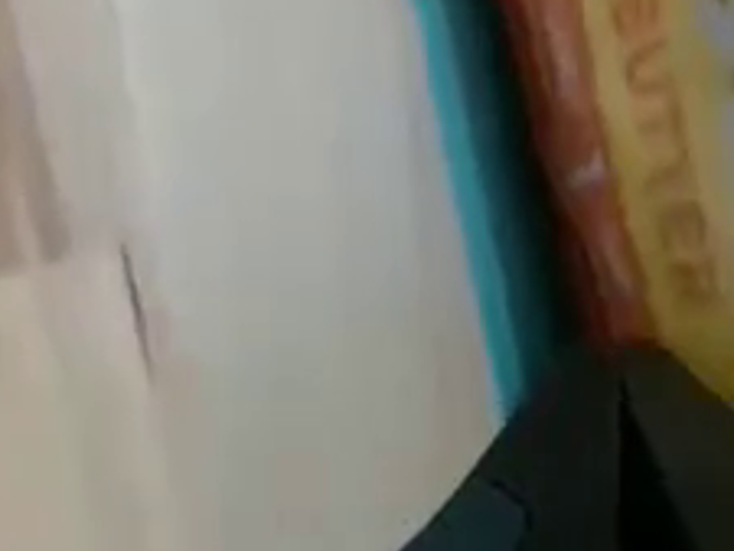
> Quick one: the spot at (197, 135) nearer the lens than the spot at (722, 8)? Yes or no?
no
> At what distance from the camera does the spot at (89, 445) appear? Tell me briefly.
Estimated at 6.5 inches.
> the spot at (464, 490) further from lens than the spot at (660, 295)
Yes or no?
no
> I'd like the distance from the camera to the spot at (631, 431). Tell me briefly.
About 3.3 inches.
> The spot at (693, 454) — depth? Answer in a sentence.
The camera is 3.0 inches from the spot at (693, 454).
